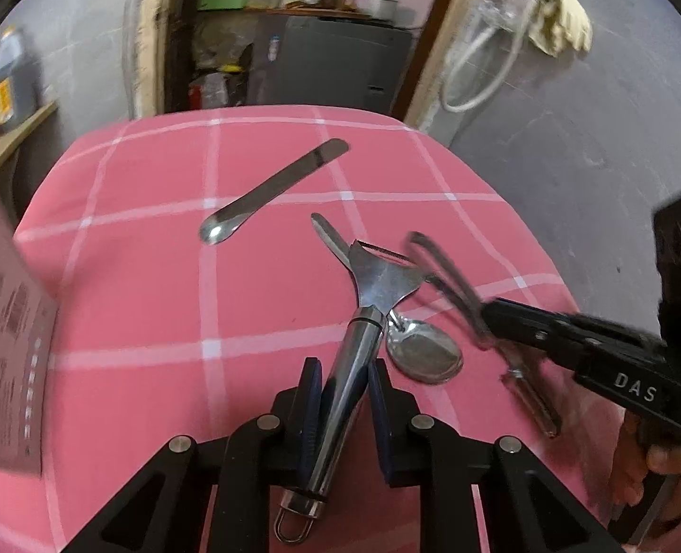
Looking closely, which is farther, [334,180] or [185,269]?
[334,180]

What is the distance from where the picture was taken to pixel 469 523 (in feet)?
0.12

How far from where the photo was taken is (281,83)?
829 mm

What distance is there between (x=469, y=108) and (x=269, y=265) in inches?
28.91

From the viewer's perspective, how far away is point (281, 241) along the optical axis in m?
0.18

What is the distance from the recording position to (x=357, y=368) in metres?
0.12

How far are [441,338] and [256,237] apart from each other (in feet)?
0.41

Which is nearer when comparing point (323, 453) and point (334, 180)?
point (323, 453)

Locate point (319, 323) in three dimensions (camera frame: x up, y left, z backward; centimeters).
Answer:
(-2.5, 1.1, -15.0)

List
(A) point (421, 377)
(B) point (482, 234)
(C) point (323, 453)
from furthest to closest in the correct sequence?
(B) point (482, 234)
(A) point (421, 377)
(C) point (323, 453)

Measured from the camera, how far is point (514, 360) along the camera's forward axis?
14.6 centimetres

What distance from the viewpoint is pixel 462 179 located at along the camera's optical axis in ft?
0.89

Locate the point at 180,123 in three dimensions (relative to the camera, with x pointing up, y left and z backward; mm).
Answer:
(149, 153, -221)

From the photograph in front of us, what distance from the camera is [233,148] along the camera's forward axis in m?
0.22

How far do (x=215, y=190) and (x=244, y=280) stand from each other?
82 millimetres

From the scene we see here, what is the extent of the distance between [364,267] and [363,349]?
56 mm

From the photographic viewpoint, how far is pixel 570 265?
499 mm
